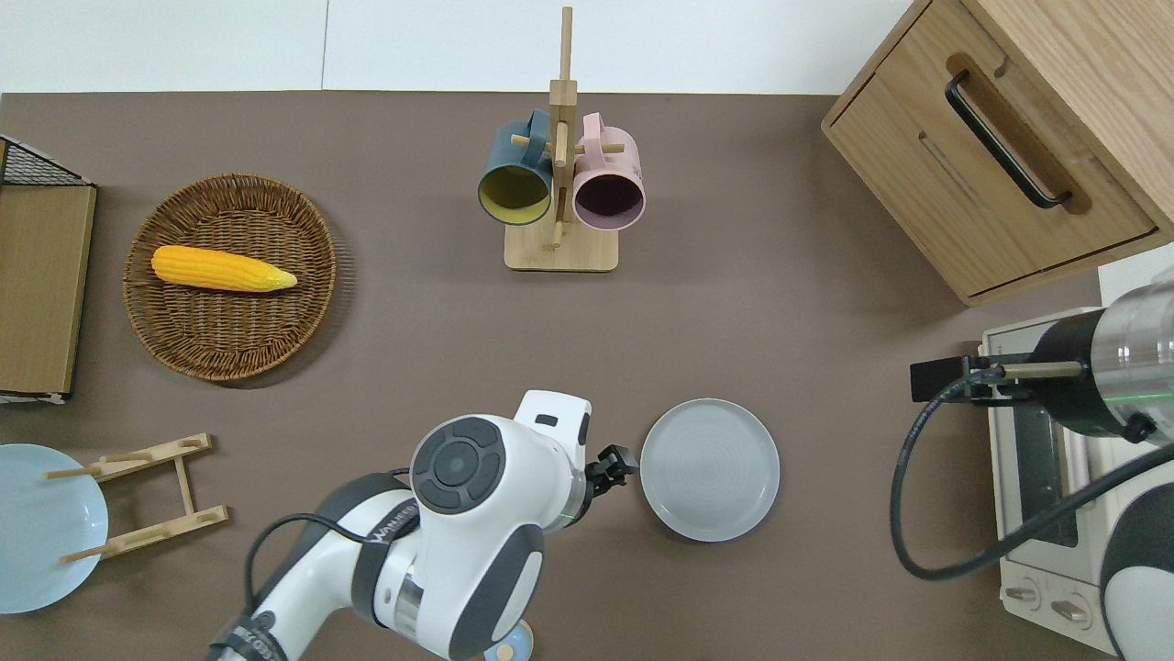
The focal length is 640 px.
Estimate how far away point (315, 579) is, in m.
0.46
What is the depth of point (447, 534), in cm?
42.3
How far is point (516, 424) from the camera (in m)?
0.47
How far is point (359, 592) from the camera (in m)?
0.45
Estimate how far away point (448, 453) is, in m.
0.43
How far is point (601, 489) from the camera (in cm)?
67.5
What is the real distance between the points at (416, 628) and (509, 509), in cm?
10.1
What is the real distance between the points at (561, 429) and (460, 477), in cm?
16.1
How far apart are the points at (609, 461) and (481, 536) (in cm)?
23.7
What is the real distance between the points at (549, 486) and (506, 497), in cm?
7.8
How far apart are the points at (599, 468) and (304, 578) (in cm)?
29.3
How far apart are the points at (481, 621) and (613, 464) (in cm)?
24.4
